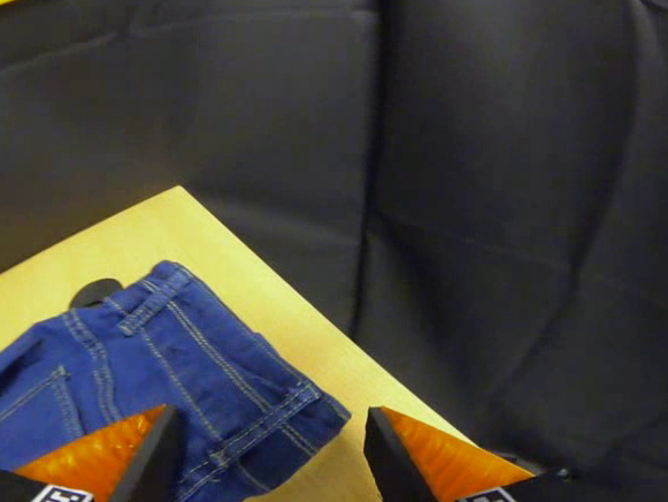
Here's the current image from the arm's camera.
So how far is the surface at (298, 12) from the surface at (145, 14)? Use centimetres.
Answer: Around 14.4 cm, point to point.
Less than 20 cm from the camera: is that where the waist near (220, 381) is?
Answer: Yes.
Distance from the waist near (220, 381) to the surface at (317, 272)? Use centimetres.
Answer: It comes to 37.3 cm.
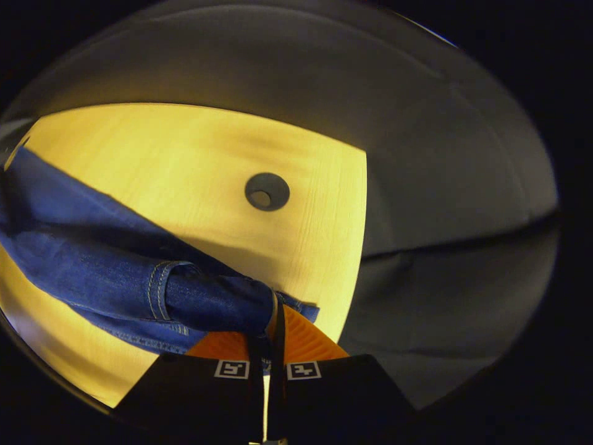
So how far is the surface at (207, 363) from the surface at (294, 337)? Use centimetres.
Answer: Around 4.9 cm, point to point.
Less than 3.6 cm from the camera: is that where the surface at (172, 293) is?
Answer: No.
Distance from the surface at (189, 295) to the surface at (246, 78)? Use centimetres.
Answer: It comes to 26.9 cm.
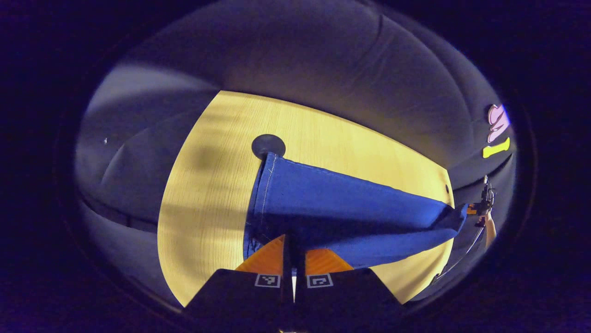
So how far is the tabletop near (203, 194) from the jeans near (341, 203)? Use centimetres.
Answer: Around 20.1 cm, point to point.
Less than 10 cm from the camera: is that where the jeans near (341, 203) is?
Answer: No.
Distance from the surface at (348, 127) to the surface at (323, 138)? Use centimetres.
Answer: It comes to 8.1 cm.
